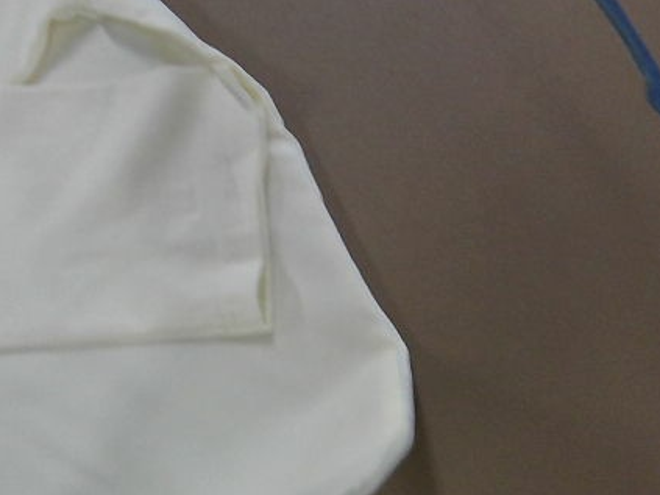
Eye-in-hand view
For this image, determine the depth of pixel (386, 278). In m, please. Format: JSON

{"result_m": 0.297}

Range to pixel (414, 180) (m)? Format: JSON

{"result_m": 0.300}

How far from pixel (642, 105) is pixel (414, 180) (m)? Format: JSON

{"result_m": 0.091}

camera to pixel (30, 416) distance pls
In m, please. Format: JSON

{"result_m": 0.300}

